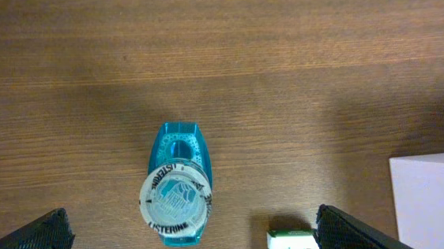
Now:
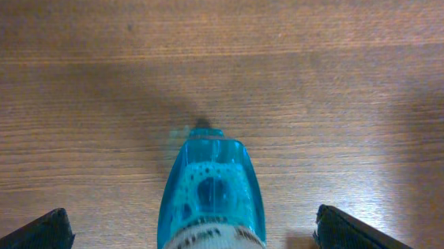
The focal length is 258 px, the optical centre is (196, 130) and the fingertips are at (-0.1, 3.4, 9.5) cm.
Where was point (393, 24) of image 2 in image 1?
[317, 52]
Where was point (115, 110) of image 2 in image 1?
[114, 120]
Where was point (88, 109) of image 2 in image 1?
[93, 119]
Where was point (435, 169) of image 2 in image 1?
[357, 157]
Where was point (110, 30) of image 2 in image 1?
[110, 60]
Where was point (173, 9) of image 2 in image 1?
[157, 44]
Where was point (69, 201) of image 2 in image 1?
[77, 193]
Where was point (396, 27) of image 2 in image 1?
[320, 54]
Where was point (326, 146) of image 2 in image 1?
[276, 143]
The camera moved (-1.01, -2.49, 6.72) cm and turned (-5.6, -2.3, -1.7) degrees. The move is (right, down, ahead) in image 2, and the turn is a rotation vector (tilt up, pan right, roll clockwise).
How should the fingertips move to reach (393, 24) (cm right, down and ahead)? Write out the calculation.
In image 1: (317, 52)
Lens distortion: small
Corrected for the turn = (317, 52) rotated by (5.6, 2.3, 1.7) degrees = (337, 26)
Parallax in x = 337 − 393 = -56 px
Pixels from centre = 337 − 196 = 141 px
Depth = (focal length × move right − pixels from centre × move ahead) / parallax = (258 × (-1.01) − 141 × 6.72) / (-56) = (-260.58 − 947.52) / (-56) = -1208.1 / (-56) = 21.6 cm
Right of the camera ≈ 16.7 cm
Down from the camera ≈ -9.1 cm
From the fingertips = (right, down, depth) − fingertips = (16.7, -9.1, 21.6) − (-0.1, 3.4, 9.5) = (16.8, -12.5, 12.1) cm
Between the fingers? no
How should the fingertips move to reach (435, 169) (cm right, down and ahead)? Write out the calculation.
In image 1: (357, 157)
Lens distortion: small
Corrected for the turn = (357, 157) rotated by (5.6, 2.3, 1.7) degrees = (370, 137)
Parallax in x = 370 − 435 = -65 px
Pixels from centre = 370 − 196 = 174 px
Depth = (focal length × move right − pixels from centre × move ahead) / parallax = (258 × (-1.01) − 174 × 6.72) / (-65) = (-260.58 − 1169.28) / (-65) = -1429.86 / (-65) = 22.0 cm
Right of the camera ≈ 20.7 cm
Down from the camera ≈ 3.3 cm
From the fingertips = (right, down, depth) − fingertips = (20.7, 3.3, 22.0) − (-0.1, 3.4, 9.5) = (20.8, -0.1, 12.5) cm
Between the fingers? no
